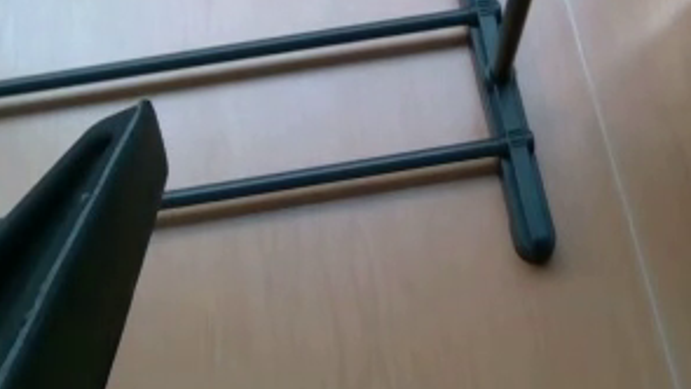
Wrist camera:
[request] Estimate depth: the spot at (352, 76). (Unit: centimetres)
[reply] about 73.4 cm
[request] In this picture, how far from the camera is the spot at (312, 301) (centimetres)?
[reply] about 66.7 cm
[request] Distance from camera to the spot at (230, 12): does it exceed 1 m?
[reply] no
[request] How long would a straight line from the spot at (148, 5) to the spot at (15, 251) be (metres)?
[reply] about 0.642 m
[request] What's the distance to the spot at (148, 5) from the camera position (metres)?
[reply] about 0.765 m
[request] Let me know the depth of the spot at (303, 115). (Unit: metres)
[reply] about 0.724 m
